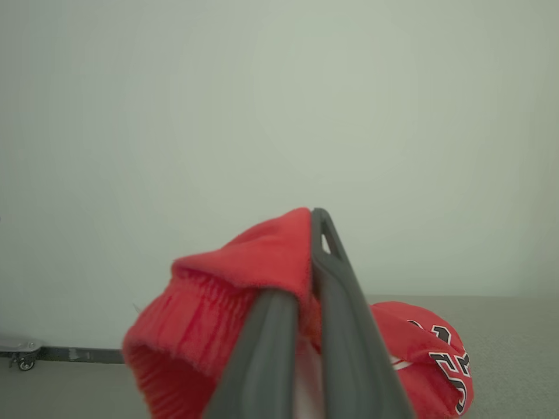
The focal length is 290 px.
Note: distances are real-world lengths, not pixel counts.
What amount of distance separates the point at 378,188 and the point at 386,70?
0.309 meters

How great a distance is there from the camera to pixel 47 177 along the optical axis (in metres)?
0.842

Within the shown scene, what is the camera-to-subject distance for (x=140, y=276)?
0.885 m

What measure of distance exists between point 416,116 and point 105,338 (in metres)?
1.152

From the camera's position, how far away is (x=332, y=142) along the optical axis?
2.641 feet

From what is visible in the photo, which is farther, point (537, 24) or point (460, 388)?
point (537, 24)

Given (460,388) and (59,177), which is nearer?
(460,388)

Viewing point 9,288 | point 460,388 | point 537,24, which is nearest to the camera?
point 460,388

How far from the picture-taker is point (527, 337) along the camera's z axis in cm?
46.9

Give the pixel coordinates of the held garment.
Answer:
[236,274]

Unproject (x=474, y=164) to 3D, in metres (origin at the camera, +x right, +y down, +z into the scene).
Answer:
(0.562, -0.129, 0.803)

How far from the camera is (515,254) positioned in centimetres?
84.6

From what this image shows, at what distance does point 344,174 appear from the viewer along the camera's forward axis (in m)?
0.819

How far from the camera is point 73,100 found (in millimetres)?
810

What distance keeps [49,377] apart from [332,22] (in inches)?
50.12

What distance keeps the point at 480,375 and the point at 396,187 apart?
54.0 centimetres

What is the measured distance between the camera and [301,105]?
0.792 metres

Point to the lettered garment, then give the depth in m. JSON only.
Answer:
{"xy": [429, 355], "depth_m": 0.310}

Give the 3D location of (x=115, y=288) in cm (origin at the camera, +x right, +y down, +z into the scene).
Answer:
(-49.9, 24.3, 88.9)
